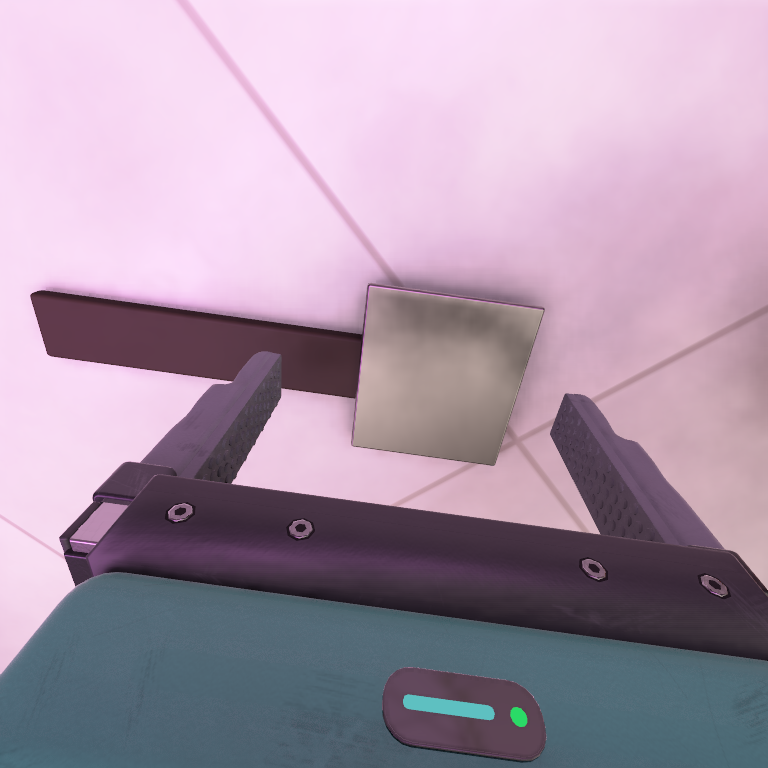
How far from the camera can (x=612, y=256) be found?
16.9 centimetres

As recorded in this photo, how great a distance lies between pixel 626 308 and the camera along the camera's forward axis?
178mm

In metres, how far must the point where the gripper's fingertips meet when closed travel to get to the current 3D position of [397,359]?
0.03

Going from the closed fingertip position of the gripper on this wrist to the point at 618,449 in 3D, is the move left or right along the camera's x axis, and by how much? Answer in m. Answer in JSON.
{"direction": "right", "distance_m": 0.058}

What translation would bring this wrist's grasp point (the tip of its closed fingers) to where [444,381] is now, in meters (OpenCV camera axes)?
(0.014, -0.005, 0.024)

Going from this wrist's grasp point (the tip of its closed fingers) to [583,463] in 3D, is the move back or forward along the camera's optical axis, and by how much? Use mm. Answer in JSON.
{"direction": "back", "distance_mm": 26}

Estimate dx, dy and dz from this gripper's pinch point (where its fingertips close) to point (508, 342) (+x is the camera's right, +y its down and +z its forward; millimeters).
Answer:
(40, -22, 13)

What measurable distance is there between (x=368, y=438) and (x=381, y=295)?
0.07 m

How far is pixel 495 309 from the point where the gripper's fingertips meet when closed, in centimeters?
4.8

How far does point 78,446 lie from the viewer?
23.6 cm

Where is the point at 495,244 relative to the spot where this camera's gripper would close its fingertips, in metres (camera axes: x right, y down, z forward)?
(0.032, -0.062, 0.005)

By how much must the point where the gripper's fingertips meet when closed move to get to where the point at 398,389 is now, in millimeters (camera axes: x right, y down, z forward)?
(-7, -2, 28)

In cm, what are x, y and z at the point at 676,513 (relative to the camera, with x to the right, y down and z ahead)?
(7.4, 3.3, 10.4)

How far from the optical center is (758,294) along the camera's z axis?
0.564ft

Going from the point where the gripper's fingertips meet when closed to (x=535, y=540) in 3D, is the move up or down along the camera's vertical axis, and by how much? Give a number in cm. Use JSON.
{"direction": "down", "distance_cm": 2.4}

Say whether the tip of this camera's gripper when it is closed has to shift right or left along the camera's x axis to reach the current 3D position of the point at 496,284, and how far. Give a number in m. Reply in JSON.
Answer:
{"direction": "right", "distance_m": 0.034}

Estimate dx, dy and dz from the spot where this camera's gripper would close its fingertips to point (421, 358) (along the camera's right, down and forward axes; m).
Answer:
(0.003, -0.016, 0.020)

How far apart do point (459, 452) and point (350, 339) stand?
3.12 inches

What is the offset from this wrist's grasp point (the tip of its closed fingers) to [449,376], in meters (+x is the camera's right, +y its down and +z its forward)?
(0.016, -0.008, 0.023)

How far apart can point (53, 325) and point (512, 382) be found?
0.21 m
